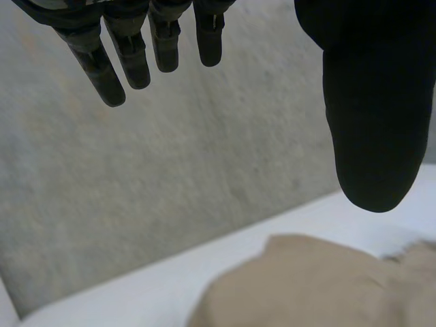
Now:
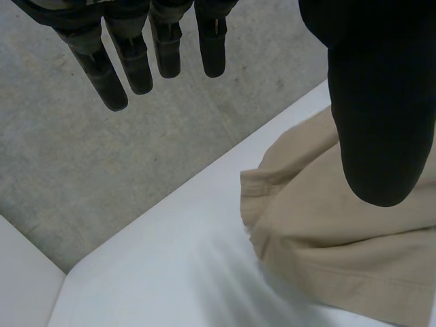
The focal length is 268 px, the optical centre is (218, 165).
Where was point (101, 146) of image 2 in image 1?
[108, 197]
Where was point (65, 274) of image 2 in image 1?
[19, 317]
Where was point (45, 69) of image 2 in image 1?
[84, 114]
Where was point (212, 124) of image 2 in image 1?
[221, 204]
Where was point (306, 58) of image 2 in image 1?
[326, 167]
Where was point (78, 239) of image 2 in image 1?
[49, 284]
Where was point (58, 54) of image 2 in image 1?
[100, 105]
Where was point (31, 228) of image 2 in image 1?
[6, 260]
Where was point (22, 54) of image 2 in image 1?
[68, 97]
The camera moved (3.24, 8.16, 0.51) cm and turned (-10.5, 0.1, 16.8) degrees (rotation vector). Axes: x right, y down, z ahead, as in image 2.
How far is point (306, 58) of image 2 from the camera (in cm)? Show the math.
Match in image 1: (326, 167)
Lens distortion: small
With the camera's turn undone = (326, 167) rotated by (10.5, -0.1, -16.8) degrees = (317, 86)
Shift in y = 86 - 58 = 28 px
Pixels from centre = 86 - 165 = -79 px
Depth = (focal length * move down - pixels from centre * move ahead) / shift = (268 * 8.16 - (-79) * 0.51) / 28 = (2186.88 - (-40.29)) / 28 = 2227.17 / 28 = 79.5 cm
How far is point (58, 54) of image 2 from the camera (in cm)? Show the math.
Match in image 1: (100, 105)
Lens distortion: small
With the camera's turn undone = (100, 105) rotated by (10.5, -0.1, -16.8) degrees = (74, 91)
Shift in y = 91 - 54 = 37 px
Pixels from centre = 91 - 165 = -74 px
Depth = (focal length * move down - pixels from centre * move ahead) / shift = (268 * 8.16 - (-74) * 0.51) / 37 = (2186.88 - (-37.74)) / 37 = 2224.62 / 37 = 60.1 cm
